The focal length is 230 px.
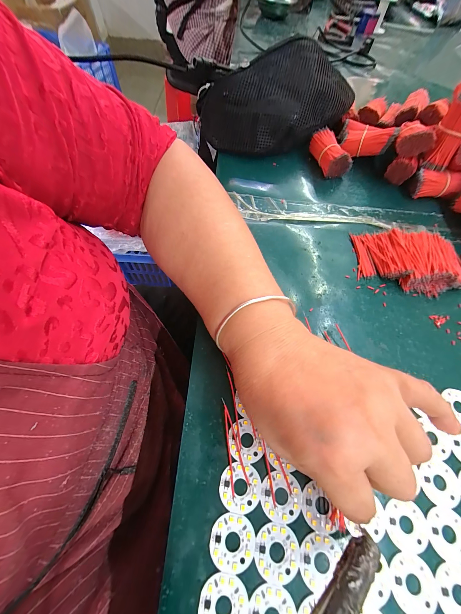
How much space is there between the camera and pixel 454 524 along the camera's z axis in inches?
6.65

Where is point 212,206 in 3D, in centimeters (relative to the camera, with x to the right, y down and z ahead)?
(-1.6, -8.6, 19.6)

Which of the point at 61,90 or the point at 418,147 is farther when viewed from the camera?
the point at 418,147

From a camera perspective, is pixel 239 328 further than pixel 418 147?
No

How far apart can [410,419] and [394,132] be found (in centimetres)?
37.7

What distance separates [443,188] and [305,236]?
8.49 inches

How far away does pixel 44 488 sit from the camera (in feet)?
0.480

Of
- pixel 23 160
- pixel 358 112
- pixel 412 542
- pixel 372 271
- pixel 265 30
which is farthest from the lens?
pixel 265 30

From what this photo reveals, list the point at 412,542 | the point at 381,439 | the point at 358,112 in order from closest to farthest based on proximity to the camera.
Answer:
the point at 381,439 → the point at 412,542 → the point at 358,112

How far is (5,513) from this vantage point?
0.410ft

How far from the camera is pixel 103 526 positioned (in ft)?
0.764

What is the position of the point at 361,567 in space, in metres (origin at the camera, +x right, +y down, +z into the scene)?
(0.072, 0.144, 0.126)

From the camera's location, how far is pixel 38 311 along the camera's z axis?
0.138 meters

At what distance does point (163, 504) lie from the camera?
26.1cm

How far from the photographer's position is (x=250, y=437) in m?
0.186

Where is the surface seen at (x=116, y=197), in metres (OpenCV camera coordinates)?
(-0.097, -0.093, 0.196)

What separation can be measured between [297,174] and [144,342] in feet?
1.081

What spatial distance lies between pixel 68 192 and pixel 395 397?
259 mm

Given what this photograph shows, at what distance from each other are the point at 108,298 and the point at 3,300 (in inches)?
2.62

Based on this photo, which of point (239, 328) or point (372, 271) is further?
point (372, 271)

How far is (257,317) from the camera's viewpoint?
0.164 meters

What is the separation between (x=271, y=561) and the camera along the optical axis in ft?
0.506

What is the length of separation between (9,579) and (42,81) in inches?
11.57
